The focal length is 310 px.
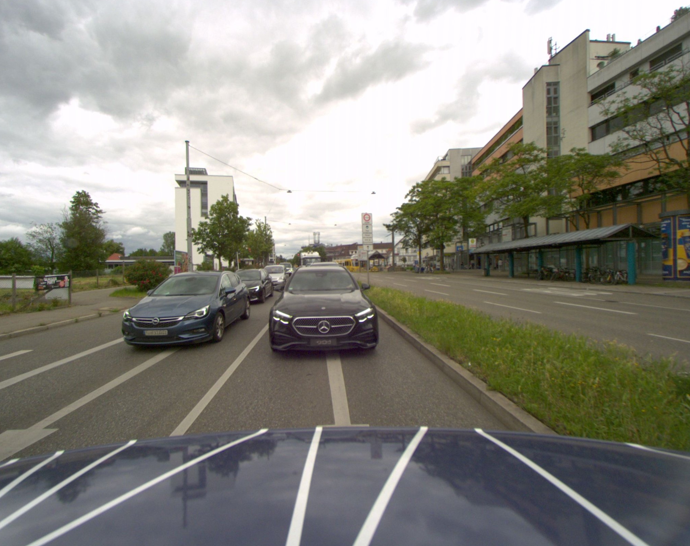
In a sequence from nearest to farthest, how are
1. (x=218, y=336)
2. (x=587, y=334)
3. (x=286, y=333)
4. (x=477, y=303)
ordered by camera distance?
(x=286, y=333) → (x=218, y=336) → (x=587, y=334) → (x=477, y=303)

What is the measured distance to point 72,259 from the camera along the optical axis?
44.7m

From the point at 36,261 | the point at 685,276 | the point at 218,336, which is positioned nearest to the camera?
the point at 218,336

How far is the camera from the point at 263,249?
54.4m

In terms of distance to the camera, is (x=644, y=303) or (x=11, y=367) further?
(x=644, y=303)

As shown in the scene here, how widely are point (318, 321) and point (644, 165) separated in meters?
36.1

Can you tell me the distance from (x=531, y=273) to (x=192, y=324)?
35.9m

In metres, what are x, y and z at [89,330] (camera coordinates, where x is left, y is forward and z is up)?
(7.19, 8.15, -1.60)

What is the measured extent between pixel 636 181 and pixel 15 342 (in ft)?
134

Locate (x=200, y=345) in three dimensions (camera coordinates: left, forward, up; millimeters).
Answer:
(2662, 5492, -1318)

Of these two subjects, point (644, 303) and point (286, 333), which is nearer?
point (286, 333)

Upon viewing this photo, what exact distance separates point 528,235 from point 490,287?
46.0 feet

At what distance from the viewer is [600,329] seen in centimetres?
875

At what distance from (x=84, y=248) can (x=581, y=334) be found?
59.9 meters

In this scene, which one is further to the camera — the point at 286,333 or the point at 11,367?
the point at 11,367

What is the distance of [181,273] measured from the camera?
30592 millimetres

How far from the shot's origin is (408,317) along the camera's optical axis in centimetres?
765

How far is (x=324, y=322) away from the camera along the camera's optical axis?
4774mm

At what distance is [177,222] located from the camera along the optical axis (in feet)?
235

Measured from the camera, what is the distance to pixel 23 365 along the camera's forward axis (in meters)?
5.19

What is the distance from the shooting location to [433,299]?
50.5ft

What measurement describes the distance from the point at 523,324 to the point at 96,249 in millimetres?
59239

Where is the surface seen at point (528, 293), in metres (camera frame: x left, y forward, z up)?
(-10.78, 19.41, -1.20)
